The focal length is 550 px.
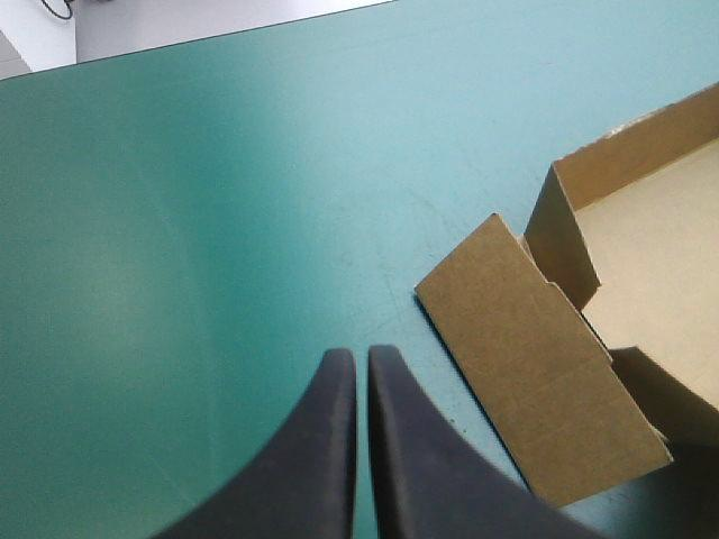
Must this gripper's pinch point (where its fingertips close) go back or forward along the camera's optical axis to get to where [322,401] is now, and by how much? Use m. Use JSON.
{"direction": "back", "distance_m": 0.028}

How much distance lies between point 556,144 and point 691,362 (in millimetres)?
213

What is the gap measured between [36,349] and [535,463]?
38.5 centimetres

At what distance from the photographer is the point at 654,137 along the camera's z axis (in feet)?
1.374

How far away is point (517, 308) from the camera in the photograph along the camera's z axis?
0.359 meters

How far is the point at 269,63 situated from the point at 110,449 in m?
0.386

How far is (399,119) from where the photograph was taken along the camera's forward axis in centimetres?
53.4

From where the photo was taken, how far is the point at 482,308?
38.3 centimetres

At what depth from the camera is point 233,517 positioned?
6.2 cm

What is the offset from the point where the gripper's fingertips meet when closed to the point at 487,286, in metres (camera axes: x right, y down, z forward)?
(0.088, -0.001, 0.257)

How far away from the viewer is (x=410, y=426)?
0.084 metres

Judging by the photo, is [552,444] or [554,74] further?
[554,74]

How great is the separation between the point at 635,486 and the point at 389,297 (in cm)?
21.4

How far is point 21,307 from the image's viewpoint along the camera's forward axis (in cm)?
46.4

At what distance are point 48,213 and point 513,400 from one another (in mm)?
424

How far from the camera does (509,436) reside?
38.8cm

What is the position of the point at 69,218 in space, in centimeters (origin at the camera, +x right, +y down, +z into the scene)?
(-25.5, -2.1, 50.1)

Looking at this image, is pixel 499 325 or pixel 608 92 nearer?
pixel 499 325

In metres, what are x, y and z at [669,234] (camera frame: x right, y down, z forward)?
(0.257, -0.006, 0.460)

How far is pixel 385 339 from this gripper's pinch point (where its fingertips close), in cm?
31.9

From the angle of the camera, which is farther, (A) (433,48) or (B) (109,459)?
(A) (433,48)

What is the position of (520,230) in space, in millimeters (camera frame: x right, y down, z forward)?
(141, -9, 473)

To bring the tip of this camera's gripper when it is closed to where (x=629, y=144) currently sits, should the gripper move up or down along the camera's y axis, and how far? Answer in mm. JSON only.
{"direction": "up", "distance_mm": 102}

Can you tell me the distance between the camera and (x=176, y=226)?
492mm

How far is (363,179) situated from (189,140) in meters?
0.174
